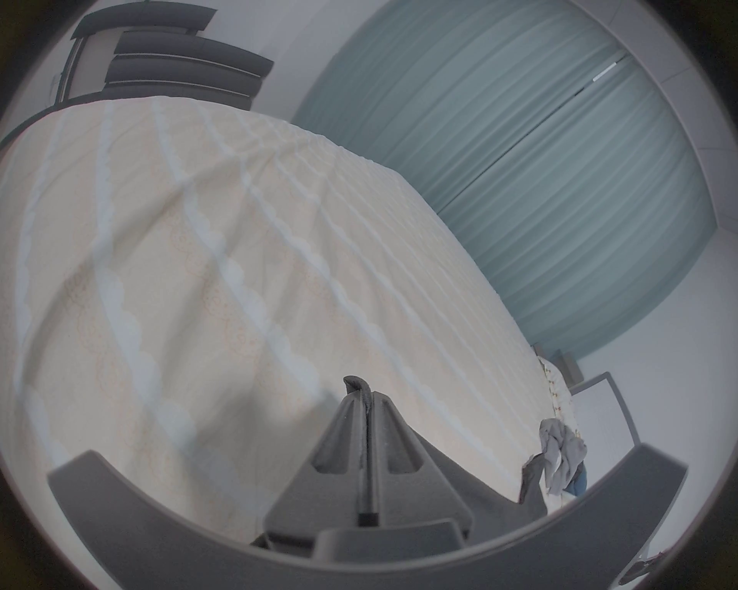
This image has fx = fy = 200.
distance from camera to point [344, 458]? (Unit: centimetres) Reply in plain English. From where the picture was taken, point [344, 458] is about 5.3 centimetres away.
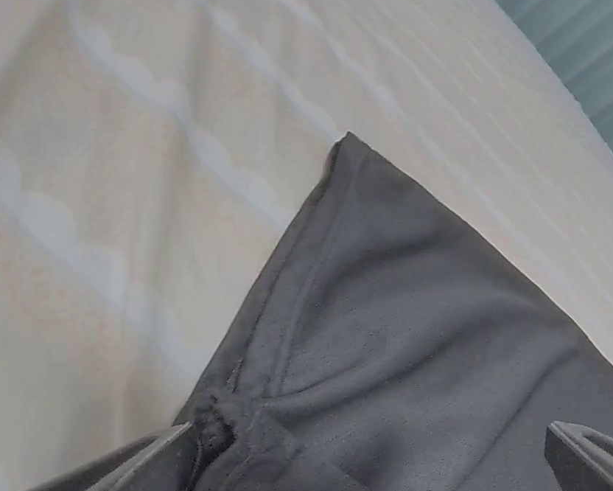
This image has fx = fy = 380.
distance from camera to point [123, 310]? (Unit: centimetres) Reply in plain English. From where the picture was taken, point [123, 310] is about 12.8 centimetres away.
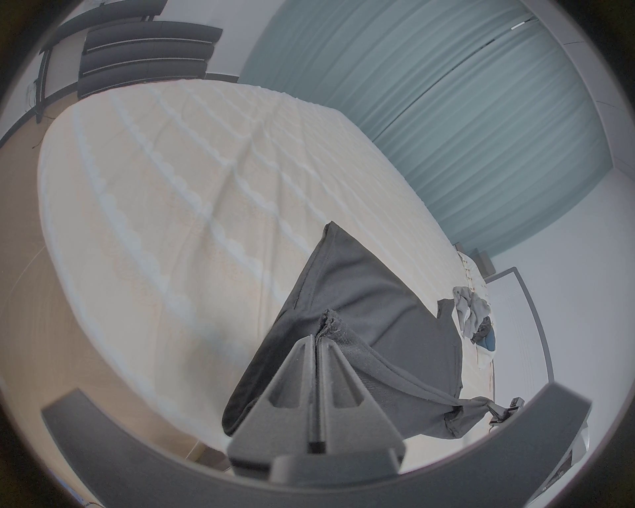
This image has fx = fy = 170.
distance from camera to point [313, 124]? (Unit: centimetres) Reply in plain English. From where the picture was taken, point [313, 124] is about 50.9 centimetres away.
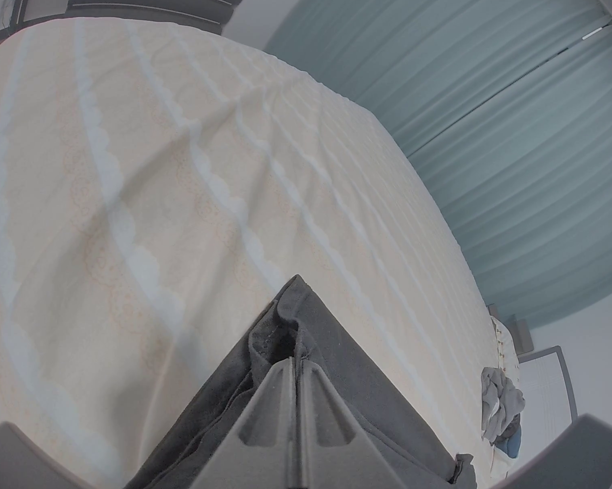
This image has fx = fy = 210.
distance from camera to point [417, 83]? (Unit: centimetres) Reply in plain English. From where the picture was taken, point [417, 83] is about 111.3 centimetres away.
